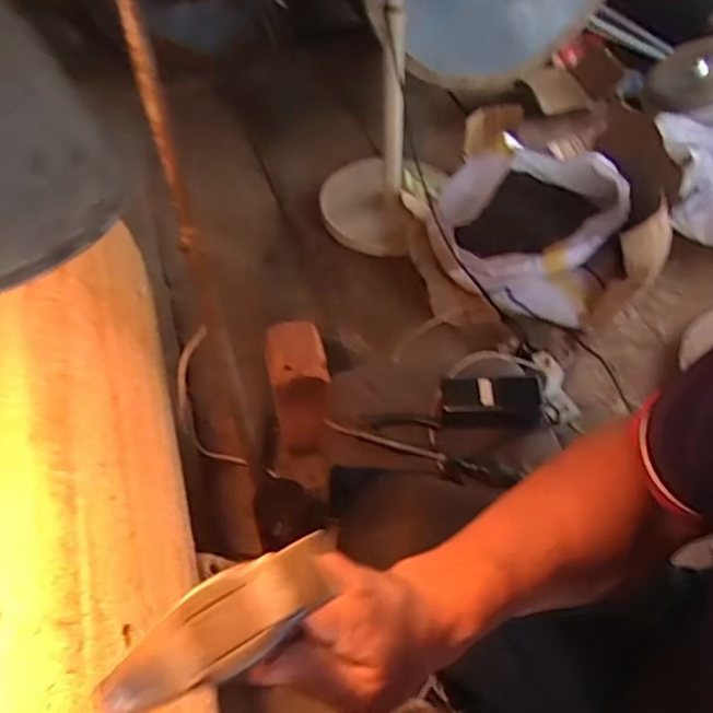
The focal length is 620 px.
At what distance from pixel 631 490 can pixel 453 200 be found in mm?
1047

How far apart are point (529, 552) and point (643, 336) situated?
0.953 meters

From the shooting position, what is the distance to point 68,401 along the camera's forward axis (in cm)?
44.2

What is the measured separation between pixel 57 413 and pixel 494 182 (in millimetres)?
1107

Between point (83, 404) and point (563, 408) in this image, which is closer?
point (83, 404)

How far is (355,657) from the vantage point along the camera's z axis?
0.296 meters

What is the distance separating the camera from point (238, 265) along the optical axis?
1328 millimetres

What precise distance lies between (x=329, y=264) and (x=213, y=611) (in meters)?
1.177

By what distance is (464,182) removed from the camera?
1324 millimetres

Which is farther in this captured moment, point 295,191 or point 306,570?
point 295,191

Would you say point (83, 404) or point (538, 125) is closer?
point (83, 404)

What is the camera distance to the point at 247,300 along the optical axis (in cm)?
137.0

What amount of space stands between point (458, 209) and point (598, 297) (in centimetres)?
39.2

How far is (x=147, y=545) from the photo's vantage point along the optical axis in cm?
44.4

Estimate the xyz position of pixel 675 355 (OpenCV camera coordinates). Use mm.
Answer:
(623, -1, 1213)

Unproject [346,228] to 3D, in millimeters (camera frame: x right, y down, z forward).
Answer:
(-22, -275, 1328)

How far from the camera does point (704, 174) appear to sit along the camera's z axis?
125.2 centimetres

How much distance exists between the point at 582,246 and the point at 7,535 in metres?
0.949

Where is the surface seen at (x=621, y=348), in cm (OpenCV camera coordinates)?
(50.9, -1.6, 119.0)

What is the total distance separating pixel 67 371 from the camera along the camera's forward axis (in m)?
0.452

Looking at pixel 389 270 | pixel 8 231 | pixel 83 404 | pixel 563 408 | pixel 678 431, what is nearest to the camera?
pixel 8 231

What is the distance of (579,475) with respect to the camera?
1.338 ft

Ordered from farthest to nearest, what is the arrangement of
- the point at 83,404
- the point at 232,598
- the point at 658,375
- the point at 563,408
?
the point at 658,375, the point at 563,408, the point at 83,404, the point at 232,598
